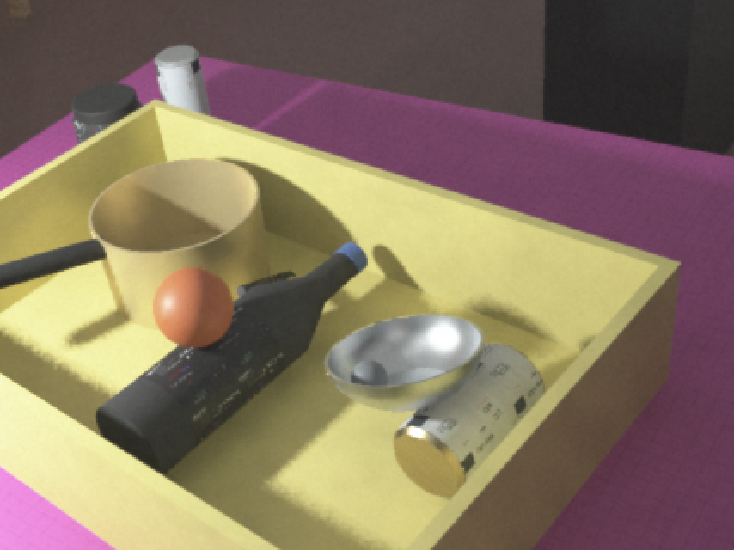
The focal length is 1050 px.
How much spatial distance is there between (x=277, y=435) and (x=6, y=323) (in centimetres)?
34.1

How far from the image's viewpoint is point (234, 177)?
1070 millimetres

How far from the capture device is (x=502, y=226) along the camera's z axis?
2.996 feet

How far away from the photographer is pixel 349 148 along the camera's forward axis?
1.263 meters

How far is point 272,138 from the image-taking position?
3.459ft

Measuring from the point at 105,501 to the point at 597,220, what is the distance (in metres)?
0.589

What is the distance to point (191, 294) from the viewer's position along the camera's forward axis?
82.3 centimetres

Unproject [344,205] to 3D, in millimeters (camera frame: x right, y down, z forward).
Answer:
(-22, -68, 1028)

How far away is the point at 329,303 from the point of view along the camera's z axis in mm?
1021

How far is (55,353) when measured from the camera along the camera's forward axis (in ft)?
3.259

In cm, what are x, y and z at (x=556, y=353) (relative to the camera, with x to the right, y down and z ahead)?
(16.4, 6.8, 93.8)

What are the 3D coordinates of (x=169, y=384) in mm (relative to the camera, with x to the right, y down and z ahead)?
(-159, 88, 833)

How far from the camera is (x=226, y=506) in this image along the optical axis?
0.824 m

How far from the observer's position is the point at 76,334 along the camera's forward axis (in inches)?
39.94
